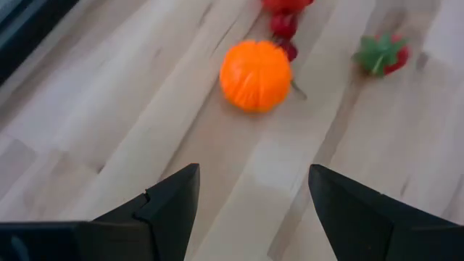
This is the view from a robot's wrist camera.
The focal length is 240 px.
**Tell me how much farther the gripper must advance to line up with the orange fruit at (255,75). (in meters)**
0.061 m.

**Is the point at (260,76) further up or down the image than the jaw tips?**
Up.

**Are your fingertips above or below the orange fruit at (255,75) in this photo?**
Below.

